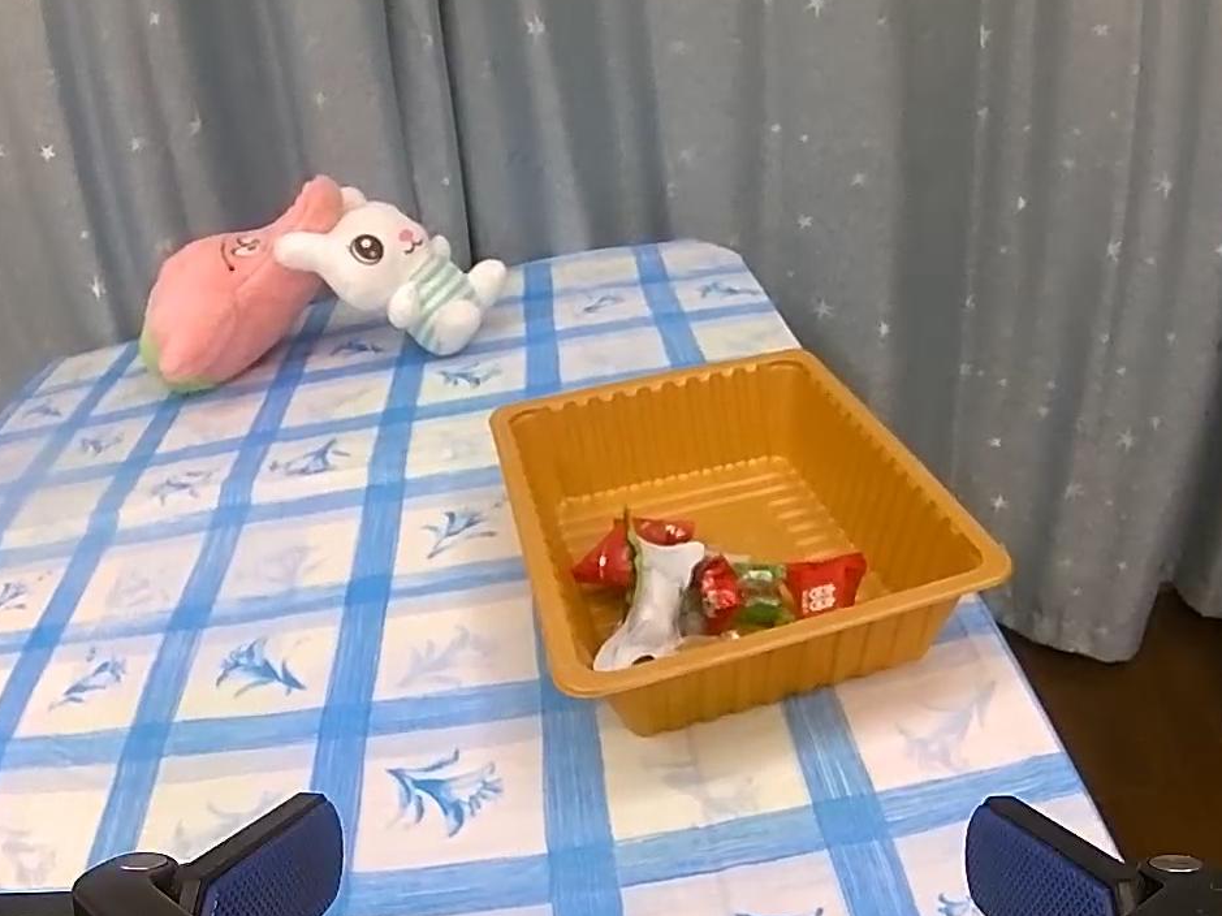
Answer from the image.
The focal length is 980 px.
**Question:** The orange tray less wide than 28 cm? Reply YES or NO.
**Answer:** YES.

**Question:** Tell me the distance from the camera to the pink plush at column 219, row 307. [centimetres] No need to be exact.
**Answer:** 77 cm.

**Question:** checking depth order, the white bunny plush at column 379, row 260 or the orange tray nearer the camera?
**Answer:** The orange tray.

